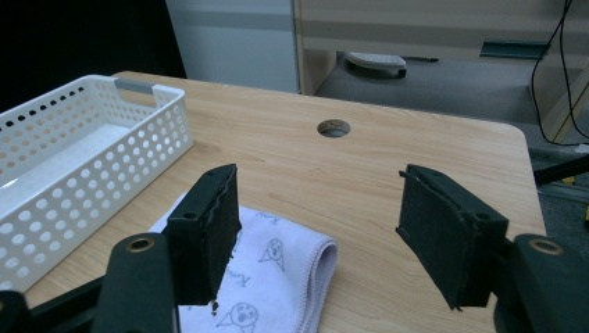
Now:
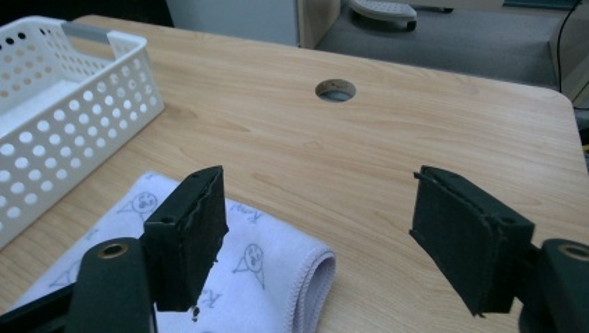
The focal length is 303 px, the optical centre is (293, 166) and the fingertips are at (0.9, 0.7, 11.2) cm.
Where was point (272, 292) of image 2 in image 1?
[290, 272]
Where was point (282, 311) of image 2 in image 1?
[298, 284]
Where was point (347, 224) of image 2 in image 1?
[346, 229]
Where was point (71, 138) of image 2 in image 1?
[126, 166]
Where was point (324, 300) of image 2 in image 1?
[329, 280]
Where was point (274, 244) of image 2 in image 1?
[291, 237]
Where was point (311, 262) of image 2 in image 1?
[319, 247]
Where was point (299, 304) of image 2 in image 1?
[311, 278]
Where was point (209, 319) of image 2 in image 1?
[242, 295]
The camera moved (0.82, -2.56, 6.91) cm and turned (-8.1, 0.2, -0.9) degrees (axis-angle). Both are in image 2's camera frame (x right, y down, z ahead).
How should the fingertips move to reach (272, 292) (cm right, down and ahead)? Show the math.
In image 1: (290, 272)
Lens distortion: small
Without the rotation = (290, 272) rotated by (8.1, -0.2, 0.9) degrees = (288, 226)
Disparity in y = 226 - 292 = -66 px
Pixels from centre = 226 - 166 = 60 px
Depth = (focal length × move down - pixels from centre × move ahead) / disparity = (303 × (-2.56) - 60 × 6.91) / (-66) = (-775.68 - 414.6) / (-66) = -1190.28 / (-66) = 18.0 cm
Right of the camera = (x - centre x) × depth / focal length = (272 - 293) × 18.0 / 303 = -1.2 cm
Down from the camera = (y - centre y) × depth / focal length = (292 - 166) × 18.0 / 303 = 7.5 cm
Offset = (right, down, depth) - fingertips = (-1.2, 7.5, 18.0) - (0.9, 0.7, 11.2) = (-2.1, 6.8, 6.8) cm
Would closing now pinch that exact spot? no
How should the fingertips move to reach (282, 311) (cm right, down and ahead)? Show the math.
In image 1: (298, 284)
Lens distortion: small
Without the rotation = (298, 284) rotated by (8.1, -0.2, 0.9) degrees = (295, 237)
Disparity in y = 237 - 311 = -74 px
Pixels from centre = 237 - 166 = 71 px
Depth = (focal length × move down - pixels from centre × move ahead) / disparity = (303 × (-2.56) - 71 × 6.91) / (-74) = (-775.68 - 490.61) / (-74) = -1266.29 / (-74) = 17.1 cm
Right of the camera = (x - centre x) × depth / focal length = (282 - 293) × 17.1 / 303 = -0.6 cm
Down from the camera = (y - centre y) × depth / focal length = (311 - 166) × 17.1 / 303 = 8.2 cm
Offset = (right, down, depth) - fingertips = (-0.6, 8.2, 17.1) - (0.9, 0.7, 11.2) = (-1.5, 7.5, 5.9) cm
Would closing now pinch that exact spot? no
